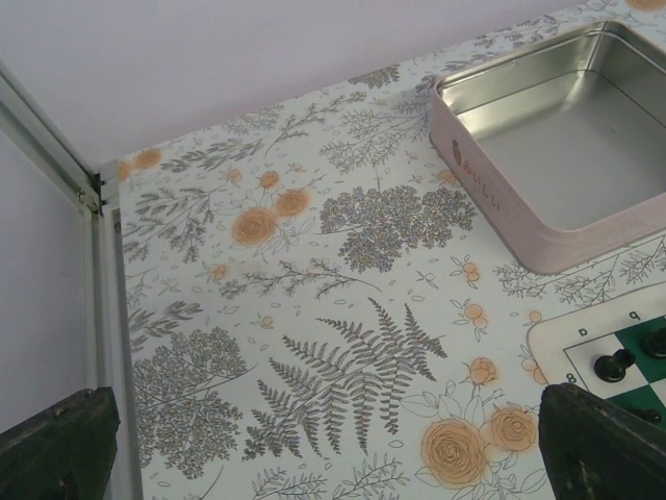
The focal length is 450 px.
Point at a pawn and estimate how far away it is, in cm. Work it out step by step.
Pixel: (611, 365)
Edges: (596, 373), (634, 359)
Size in pixels = √((634 - 596)² + (373 - 359)²) = 40 px
Physical size ≈ 2.5 cm
Depth = focal length · physical size / size in pixels = 450 · 2.5 / 40 = 28.1 cm
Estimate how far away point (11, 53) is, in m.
0.39
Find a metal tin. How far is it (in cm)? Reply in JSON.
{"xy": [595, 146], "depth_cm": 39.4}
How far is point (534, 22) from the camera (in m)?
0.50
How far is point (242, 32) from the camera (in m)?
0.44
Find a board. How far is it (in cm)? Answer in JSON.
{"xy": [586, 333], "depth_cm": 30.9}
